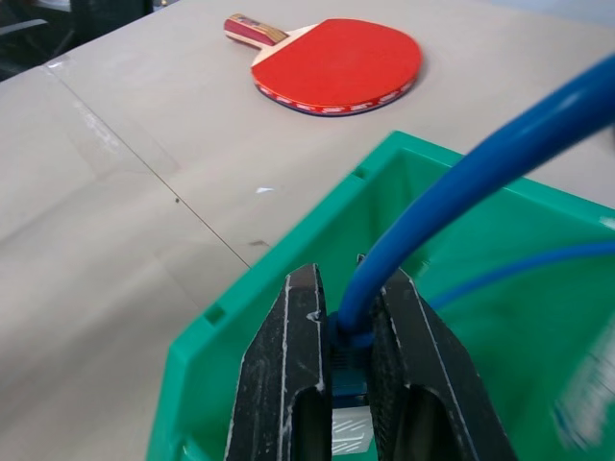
Operator: Please report the distance between the lens and the point at (x=76, y=204).
Robot: It's about 328 millimeters away.
Operator: Estimate how far from the lens the point at (x=303, y=276) is.
Robot: Maybe 83 millimeters.
Operator: From this vantage point, how far off is the point at (x=215, y=329)?
Robot: The depth is 131 millimeters.
Operator: depth of the point at (x=354, y=184)
Robot: That's 170 millimeters.
Operator: Based on this photo, what's the distance between the point at (x=354, y=184) and the point at (x=193, y=364)?
Robot: Just about 98 millimeters.
Operator: Which is closer to where the photo was taken from, the point at (x=211, y=88) or the point at (x=193, y=364)?
Robot: The nearer one is the point at (x=193, y=364).
Operator: If I'm looking through this camera, how far away is the point at (x=435, y=330)?
Robot: 67 millimeters, roughly.
